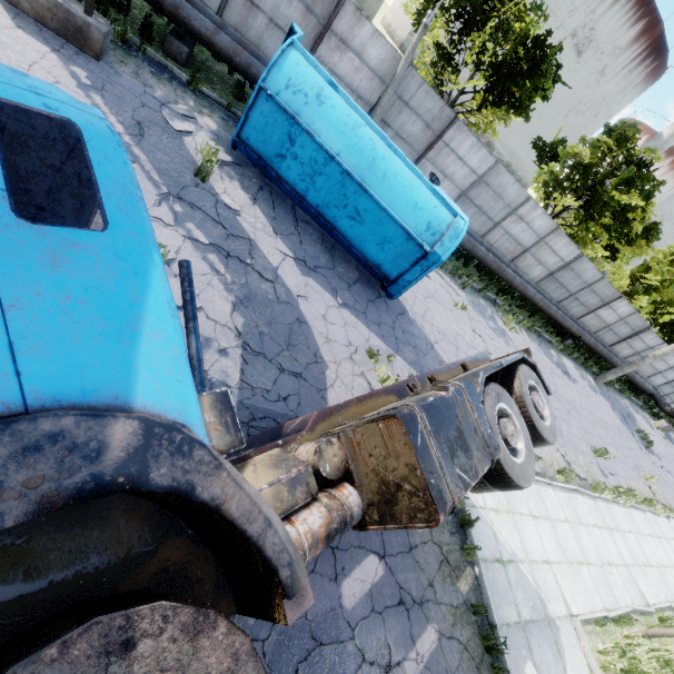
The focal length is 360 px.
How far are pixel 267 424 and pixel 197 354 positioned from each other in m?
2.53

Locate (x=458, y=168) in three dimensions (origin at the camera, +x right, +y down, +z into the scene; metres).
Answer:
(5.41, -7.46, 16.02)

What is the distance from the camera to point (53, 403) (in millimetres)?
1266

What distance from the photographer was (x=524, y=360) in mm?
5954

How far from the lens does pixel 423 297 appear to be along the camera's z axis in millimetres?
12060

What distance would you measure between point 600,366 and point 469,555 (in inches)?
961

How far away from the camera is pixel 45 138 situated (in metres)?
2.12

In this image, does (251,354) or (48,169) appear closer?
(48,169)

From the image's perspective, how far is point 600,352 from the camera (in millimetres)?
22934

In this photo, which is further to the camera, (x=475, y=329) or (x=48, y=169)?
(x=475, y=329)

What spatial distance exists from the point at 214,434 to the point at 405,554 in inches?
208

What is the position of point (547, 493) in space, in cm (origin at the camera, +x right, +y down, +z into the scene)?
(600, 446, 1007)

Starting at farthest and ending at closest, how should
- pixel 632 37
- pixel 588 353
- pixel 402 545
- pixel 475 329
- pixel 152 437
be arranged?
1. pixel 632 37
2. pixel 588 353
3. pixel 475 329
4. pixel 402 545
5. pixel 152 437

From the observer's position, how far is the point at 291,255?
8273 millimetres

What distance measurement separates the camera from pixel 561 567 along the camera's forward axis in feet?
27.5

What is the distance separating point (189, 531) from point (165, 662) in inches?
23.8

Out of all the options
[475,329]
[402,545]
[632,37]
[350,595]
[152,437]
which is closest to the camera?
[152,437]

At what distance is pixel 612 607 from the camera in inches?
351

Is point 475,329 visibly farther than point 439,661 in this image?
Yes

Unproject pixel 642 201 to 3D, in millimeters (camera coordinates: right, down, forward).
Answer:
(15063, -6645, 17816)

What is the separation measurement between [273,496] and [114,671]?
1106mm

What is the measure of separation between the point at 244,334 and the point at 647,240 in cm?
2923

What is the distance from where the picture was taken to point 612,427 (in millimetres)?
18674
